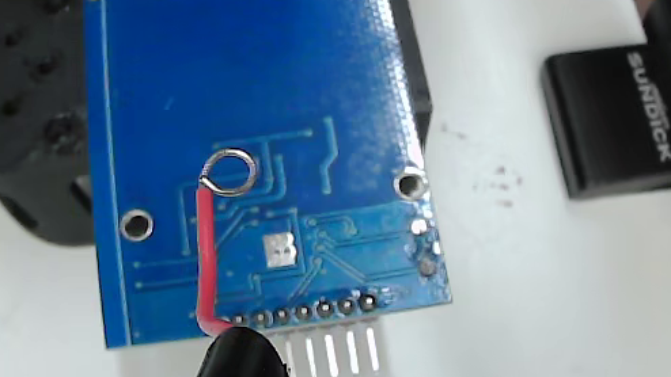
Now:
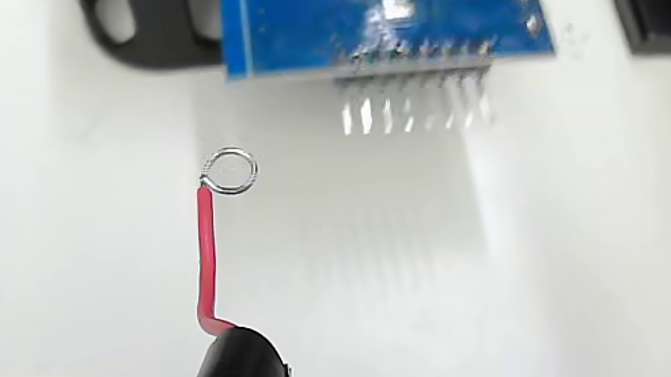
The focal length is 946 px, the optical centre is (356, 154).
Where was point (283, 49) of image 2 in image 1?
[161, 308]
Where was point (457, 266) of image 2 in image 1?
out of view
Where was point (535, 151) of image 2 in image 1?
[458, 324]
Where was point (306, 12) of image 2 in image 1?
[183, 263]
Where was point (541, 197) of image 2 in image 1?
[462, 374]
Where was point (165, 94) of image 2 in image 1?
[81, 276]
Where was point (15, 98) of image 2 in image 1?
out of view
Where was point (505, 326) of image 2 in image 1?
out of view
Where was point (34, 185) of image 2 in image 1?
out of view
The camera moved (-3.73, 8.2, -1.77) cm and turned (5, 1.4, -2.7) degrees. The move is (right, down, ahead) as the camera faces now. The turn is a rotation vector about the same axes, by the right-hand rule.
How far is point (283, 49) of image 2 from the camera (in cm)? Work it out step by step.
In image 1: (161, 308)
Lens distortion: too large to triangulate
Depth ≈ 23.9 cm
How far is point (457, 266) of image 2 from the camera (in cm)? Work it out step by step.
In image 1: out of view, so can't triangulate
Depth ≈ 28.8 cm
